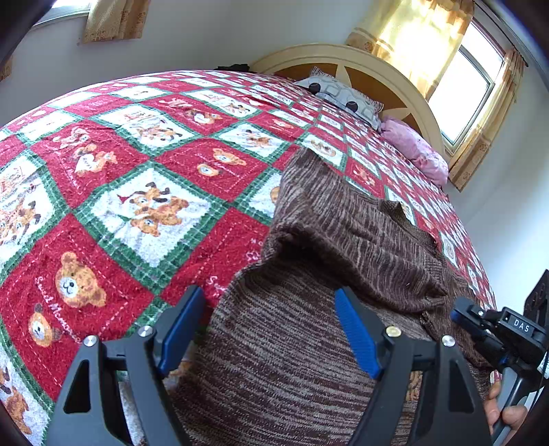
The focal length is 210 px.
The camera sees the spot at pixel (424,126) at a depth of 1153 millimetres.
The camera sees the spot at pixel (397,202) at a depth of 278 millimetres.
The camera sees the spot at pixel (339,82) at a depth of 1093 millimetres.
